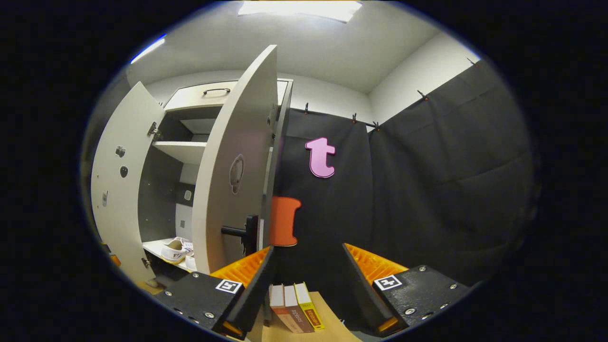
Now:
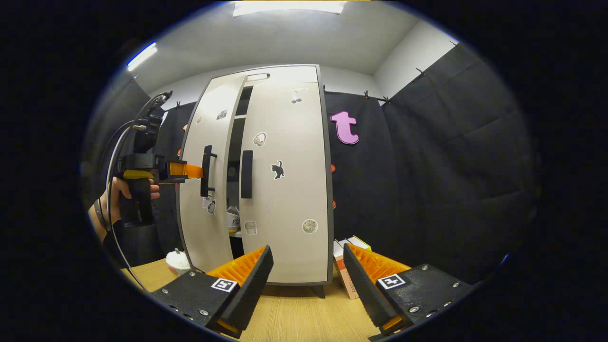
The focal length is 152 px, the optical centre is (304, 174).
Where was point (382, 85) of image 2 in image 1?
[376, 108]
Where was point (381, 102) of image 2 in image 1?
[369, 128]
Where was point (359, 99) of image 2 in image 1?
[345, 123]
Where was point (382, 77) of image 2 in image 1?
[378, 98]
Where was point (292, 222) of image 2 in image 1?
hidden
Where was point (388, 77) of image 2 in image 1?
[384, 99]
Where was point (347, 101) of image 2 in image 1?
[331, 125]
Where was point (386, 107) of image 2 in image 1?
[374, 135]
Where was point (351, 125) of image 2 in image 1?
[328, 155]
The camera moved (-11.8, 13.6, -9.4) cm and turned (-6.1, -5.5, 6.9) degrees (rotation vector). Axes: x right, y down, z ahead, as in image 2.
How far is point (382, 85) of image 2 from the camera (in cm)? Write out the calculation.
Same point in image 1: (376, 108)
Lens distortion: too large to triangulate
Estimated depth ≈ 167.8 cm
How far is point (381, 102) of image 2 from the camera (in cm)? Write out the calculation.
Same point in image 1: (369, 128)
Lens distortion: too large to triangulate
Estimated depth ≈ 111.4 cm
